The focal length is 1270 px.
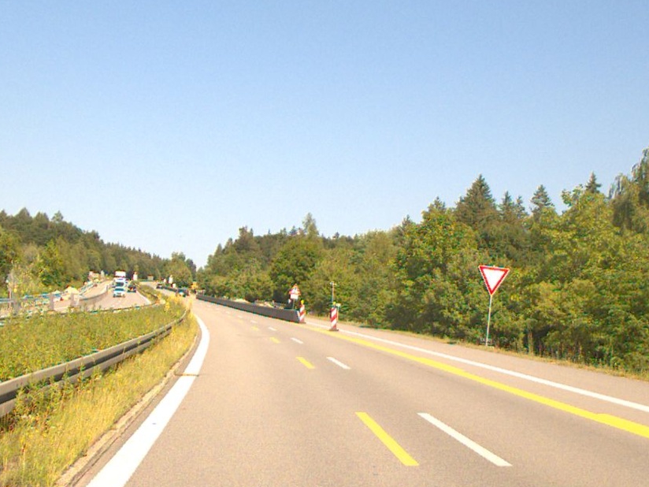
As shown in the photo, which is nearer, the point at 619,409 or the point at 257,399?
the point at 619,409

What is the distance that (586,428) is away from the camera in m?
15.6

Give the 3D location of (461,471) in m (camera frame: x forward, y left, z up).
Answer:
(11.39, -1.23, -1.95)

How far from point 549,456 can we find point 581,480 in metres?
1.72

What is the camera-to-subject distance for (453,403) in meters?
19.1

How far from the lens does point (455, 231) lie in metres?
72.0

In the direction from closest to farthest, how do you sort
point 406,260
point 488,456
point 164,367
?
point 488,456
point 164,367
point 406,260

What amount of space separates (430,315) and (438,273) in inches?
101

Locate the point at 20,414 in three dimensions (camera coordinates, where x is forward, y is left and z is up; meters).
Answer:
(11.58, 2.79, -1.50)

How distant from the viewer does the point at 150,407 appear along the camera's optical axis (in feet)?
58.0

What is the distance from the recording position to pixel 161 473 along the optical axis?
11.1 meters

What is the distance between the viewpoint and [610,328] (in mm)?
44031

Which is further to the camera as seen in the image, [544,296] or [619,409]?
[544,296]

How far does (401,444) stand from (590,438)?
2.29m

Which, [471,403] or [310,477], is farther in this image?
[471,403]

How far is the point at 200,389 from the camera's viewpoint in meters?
21.4

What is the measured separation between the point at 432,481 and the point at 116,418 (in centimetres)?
502

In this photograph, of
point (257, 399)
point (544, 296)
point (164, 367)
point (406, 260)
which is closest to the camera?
point (257, 399)

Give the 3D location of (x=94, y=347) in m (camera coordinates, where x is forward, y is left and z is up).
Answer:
(17.97, 3.27, -1.41)

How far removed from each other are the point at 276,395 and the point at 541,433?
6472 mm

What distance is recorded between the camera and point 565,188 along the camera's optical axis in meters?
50.5

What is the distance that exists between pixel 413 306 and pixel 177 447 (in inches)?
2600

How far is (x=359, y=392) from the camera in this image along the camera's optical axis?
2082 cm
